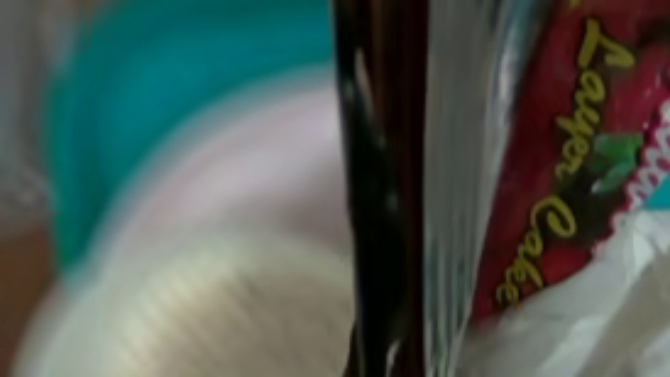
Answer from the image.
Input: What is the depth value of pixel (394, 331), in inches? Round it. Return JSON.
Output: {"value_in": 3}
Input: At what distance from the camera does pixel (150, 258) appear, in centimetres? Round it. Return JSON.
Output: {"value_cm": 25}
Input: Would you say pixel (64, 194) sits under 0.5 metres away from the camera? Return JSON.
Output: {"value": true}
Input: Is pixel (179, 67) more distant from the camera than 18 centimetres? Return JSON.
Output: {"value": true}
